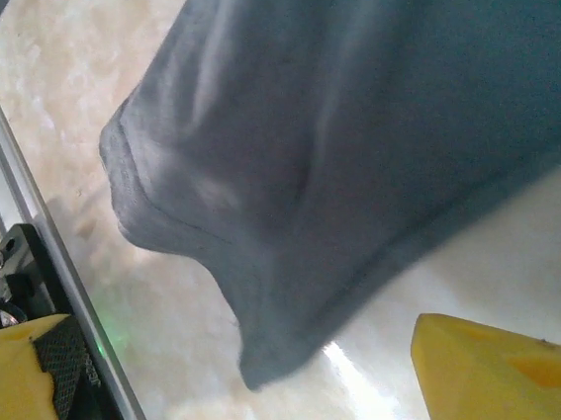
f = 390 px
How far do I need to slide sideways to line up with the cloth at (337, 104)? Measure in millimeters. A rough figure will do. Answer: Looks like 34 mm right.
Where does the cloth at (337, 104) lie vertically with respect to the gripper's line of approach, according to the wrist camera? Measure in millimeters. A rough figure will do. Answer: Go 37 mm up.
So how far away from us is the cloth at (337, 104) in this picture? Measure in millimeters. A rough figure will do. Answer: 144 mm from the camera.
